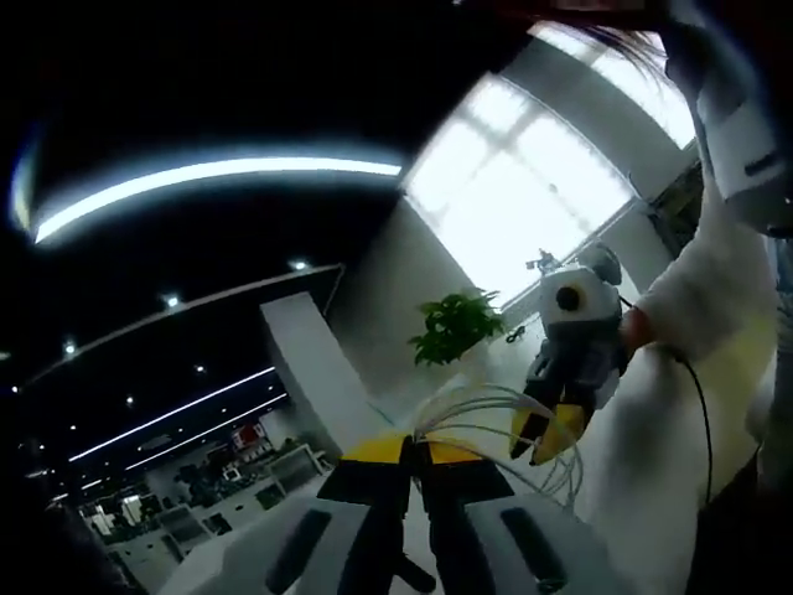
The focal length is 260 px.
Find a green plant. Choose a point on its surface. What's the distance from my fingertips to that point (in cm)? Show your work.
Where the fingertips would meet: at (404, 414), depth ≈ 12.4 cm
Green plant: at (459, 321), depth ≈ 88.5 cm
Ahead = object depth - fingertip depth = 88.5 - 12.4 = 76.1 cm
Right of the fingertips ≈ 17.0 cm
Down from the fingertips ≈ -2.3 cm
Straight-line distance = √(ahead² + right² + down²) = √(76.1² + 17.0² + (-2.3)²) = 78.0 cm
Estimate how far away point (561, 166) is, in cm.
153.5
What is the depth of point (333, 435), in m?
2.49
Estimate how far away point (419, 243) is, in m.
2.65
